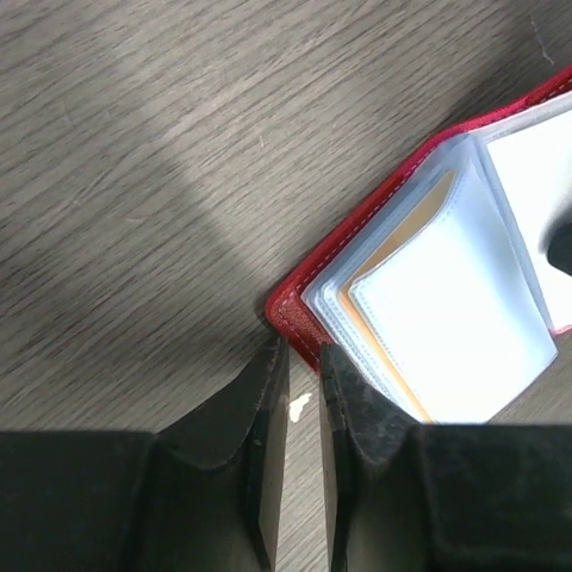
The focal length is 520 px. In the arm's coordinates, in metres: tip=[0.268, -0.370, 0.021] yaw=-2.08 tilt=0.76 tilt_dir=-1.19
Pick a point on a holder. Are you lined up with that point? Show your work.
Holder: at (329, 280)
Where the gripper would land, going straight down: (294, 347)
Gap right in the image ≈ 0.007 m
Gap up in the image ≈ 0.021 m
Image right, in the arm's axes = (cos(yaw), sin(yaw)) = (cos(-2.08), sin(-2.08)) = (-0.487, -0.873)
Image up, in the arm's axes = (-sin(yaw), cos(yaw)) = (0.873, -0.487)
Move = gap right × image right + gap up × image up = 0.007 × (-0.487, -0.873) + 0.021 × (0.873, -0.487) = (0.015, -0.016) m
Target = tip + move = (0.268, -0.370) + (0.015, -0.016) = (0.283, -0.386) m
Distance to move = √(0.015² + (-0.016)²) = 0.022 m
Lined up (within 0.02 m)? 0.022 ≥ 0.02, so no
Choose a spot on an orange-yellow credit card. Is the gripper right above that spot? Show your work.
Orange-yellow credit card: at (415, 229)
Where the gripper would land, going straight down: (294, 347)
Gap right in the image ≈ 0.033 m
Gap up in the image ≈ 0.033 m
Image right, in the arm's axes = (cos(yaw), sin(yaw)) = (cos(-2.08), sin(-2.08)) = (-0.487, -0.873)
Image up, in the arm's axes = (-sin(yaw), cos(yaw)) = (0.873, -0.487)
Move = gap right × image right + gap up × image up = 0.033 × (-0.487, -0.873) + 0.033 × (0.873, -0.487) = (0.013, -0.045) m
Target = tip + move = (0.268, -0.370) + (0.013, -0.045) = (0.281, -0.415) m
Distance to move = √(0.013² + (-0.045)²) = 0.047 m
Lined up (within 0.02 m)? 0.047 ≥ 0.02, so no
